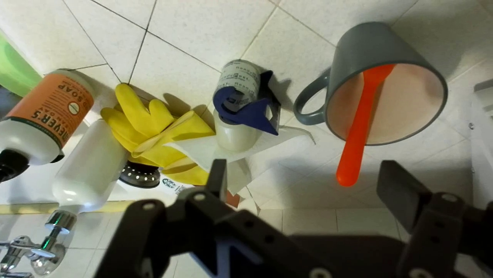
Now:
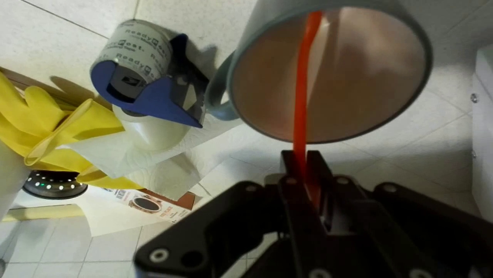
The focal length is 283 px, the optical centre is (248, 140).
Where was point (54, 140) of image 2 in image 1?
[160, 139]
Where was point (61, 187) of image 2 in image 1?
[145, 178]
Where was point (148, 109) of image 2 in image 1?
[245, 120]
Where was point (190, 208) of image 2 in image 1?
[236, 207]
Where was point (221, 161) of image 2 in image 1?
[270, 167]
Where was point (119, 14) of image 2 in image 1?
[231, 56]
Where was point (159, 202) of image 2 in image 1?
hidden
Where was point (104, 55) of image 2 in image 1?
[227, 83]
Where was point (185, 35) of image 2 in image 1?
[271, 71]
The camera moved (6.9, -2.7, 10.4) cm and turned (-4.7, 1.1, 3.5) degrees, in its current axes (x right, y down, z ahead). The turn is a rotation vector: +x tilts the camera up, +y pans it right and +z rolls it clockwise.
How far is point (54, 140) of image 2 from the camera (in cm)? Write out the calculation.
Same point in image 1: (160, 139)
Lens distortion: small
With the camera's turn undone = (160, 139) rotated by (4.7, -1.1, -3.5) degrees = (153, 121)
Disparity in x = 153 - 54 = 99 px
Pixels from centre = 153 - 248 = -95 px
Depth = (focal length * move right - pixels from centre * move ahead) / disparity = (283 * 6.9 - (-95) * 10.4) / 99 = (1952.7 - (-988)) / 99 = 2940.7 / 99 = 29.7 cm
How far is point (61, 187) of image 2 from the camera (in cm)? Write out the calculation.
Same point in image 1: (145, 178)
Lens distortion: small
With the camera's turn undone = (145, 178) rotated by (4.7, -1.1, -3.5) degrees = (142, 161)
Disparity in x = 142 - 61 = 81 px
Pixels from centre = 142 - 248 = -106 px
Depth = (focal length * move right - pixels from centre * move ahead) / disparity = (283 * 6.9 - (-106) * 10.4) / 81 = (1952.7 - (-1102.4)) / 81 = 3055.1 / 81 = 37.7 cm
